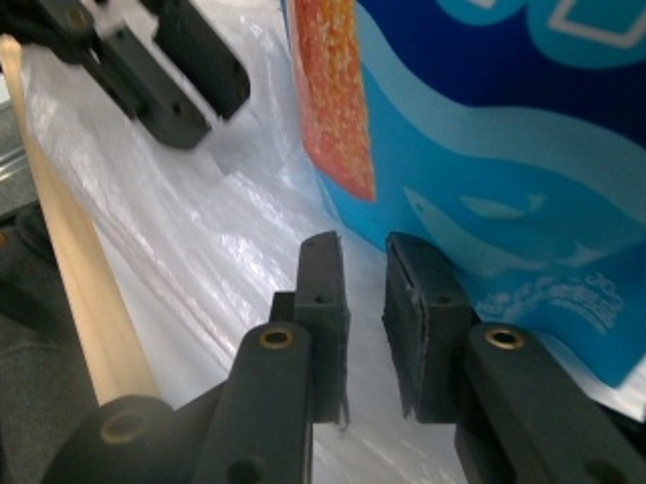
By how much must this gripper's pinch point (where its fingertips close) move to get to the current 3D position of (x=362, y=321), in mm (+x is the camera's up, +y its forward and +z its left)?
(-17, 15, -2)

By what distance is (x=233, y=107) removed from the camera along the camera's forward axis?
0.154 metres

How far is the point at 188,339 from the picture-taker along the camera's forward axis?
0.146 m

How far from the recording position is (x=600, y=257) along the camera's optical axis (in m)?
0.079

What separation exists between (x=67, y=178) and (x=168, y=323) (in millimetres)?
92

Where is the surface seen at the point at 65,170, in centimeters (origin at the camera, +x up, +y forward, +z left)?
(3.2, 19.4, 11.4)

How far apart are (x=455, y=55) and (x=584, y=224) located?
34 mm

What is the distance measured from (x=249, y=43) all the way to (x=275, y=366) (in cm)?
19.4

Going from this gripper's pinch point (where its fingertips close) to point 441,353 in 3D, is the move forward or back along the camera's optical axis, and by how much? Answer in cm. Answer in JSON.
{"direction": "back", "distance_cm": 4.0}

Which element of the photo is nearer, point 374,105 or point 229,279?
point 374,105

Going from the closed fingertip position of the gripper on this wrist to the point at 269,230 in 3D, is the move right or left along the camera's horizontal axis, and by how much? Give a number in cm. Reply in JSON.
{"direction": "left", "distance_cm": 2.9}

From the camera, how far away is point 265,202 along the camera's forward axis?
0.171 m

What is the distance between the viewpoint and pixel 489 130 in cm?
6.6

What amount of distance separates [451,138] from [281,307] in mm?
43

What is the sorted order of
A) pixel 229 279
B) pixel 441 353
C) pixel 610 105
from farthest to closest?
pixel 229 279, pixel 441 353, pixel 610 105

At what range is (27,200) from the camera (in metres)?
1.137

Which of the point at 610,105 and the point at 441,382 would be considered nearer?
the point at 610,105

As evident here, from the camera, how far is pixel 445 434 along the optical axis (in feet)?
0.395

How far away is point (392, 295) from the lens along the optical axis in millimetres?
92

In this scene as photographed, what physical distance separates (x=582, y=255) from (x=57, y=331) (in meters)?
0.258

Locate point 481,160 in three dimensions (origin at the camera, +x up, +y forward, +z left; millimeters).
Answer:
(13, 71, -26)

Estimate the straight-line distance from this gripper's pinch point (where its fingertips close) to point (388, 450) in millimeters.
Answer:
52

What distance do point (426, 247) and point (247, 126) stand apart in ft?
0.419

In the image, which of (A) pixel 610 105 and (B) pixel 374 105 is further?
(B) pixel 374 105

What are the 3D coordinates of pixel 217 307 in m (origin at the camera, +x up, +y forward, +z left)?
(-0.022, 0.149, 0.036)

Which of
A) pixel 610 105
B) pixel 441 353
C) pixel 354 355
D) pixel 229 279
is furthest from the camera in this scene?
pixel 229 279

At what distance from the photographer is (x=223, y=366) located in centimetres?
13.4
